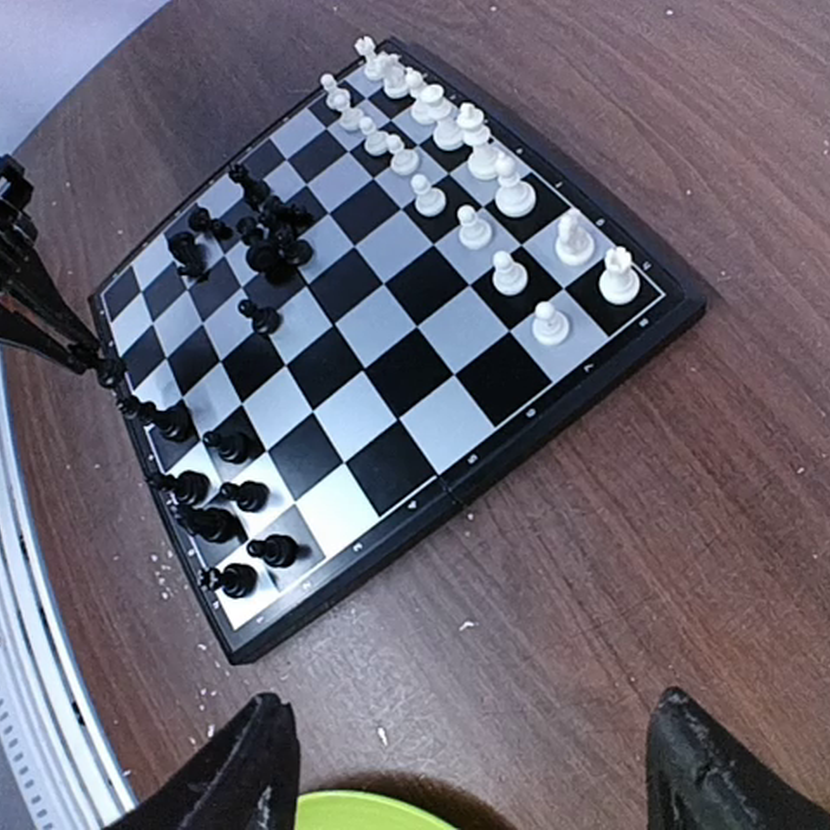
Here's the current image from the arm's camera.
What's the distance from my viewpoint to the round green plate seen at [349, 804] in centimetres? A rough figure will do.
Roughly 22 cm
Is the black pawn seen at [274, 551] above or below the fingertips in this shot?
Above
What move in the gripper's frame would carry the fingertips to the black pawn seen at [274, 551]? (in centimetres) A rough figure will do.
9 cm to the left, then 8 cm down, then 15 cm forward
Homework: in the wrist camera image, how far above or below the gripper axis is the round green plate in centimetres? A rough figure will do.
17 cm down
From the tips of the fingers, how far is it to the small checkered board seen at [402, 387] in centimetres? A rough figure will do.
Roughly 19 cm
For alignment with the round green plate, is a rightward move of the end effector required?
Nope
